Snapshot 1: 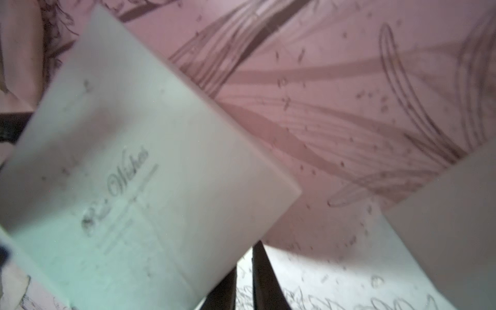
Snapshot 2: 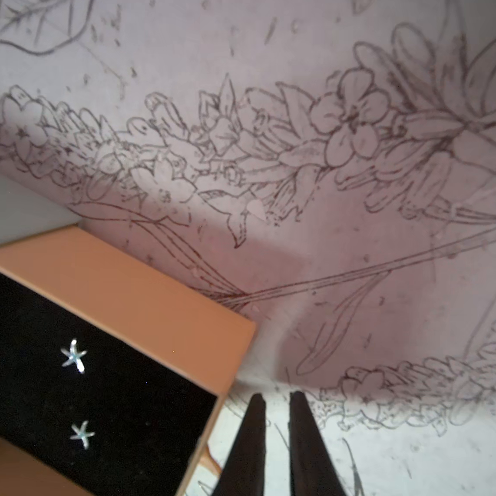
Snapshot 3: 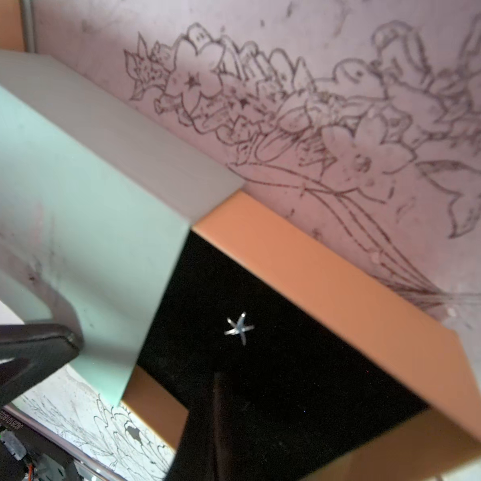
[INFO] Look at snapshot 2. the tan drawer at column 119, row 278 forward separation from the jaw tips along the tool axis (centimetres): 1.2
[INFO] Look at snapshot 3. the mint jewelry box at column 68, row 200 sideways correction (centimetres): 4.1 left
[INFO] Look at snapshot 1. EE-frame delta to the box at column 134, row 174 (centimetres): 4.1 left, then 5.2 up, then 0.8 back
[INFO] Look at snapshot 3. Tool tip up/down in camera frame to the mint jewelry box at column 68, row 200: up
